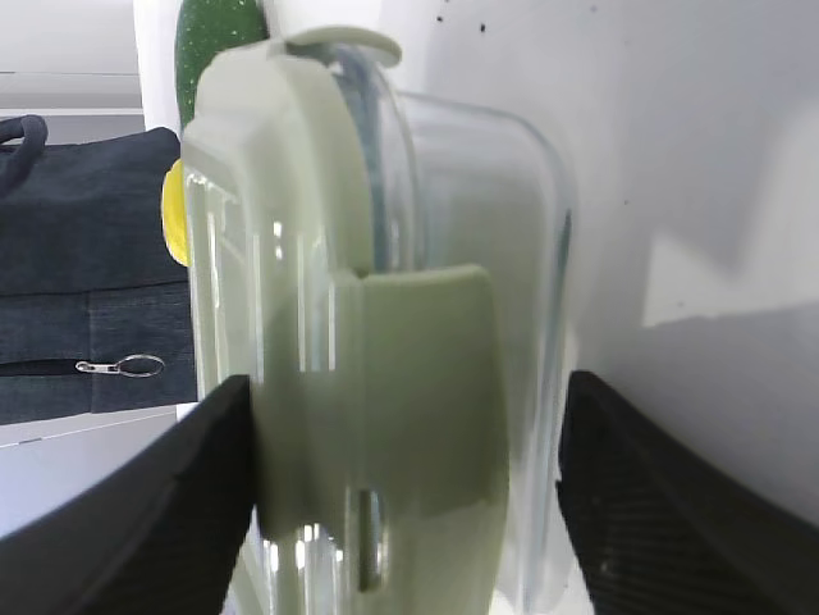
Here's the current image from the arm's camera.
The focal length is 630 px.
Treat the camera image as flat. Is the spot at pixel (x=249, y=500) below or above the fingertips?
Below
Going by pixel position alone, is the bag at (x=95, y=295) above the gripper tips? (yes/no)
Yes
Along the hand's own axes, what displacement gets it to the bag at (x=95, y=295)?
Left 0.188 meters / down 0.096 meters / forward 0.260 meters
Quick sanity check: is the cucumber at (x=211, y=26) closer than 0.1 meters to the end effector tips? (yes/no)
No
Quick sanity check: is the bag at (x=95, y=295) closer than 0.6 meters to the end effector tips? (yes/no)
Yes
